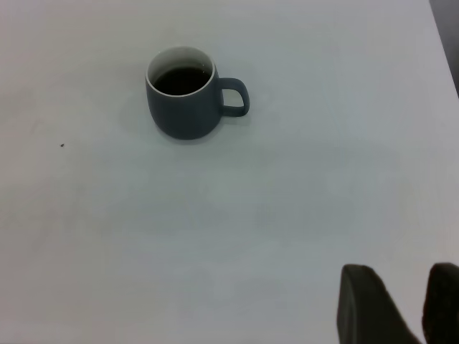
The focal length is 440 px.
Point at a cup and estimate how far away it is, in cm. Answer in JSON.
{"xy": [183, 111], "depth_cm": 52.2}
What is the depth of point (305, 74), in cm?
65.0
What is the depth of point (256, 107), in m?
0.62
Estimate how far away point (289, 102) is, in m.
0.62
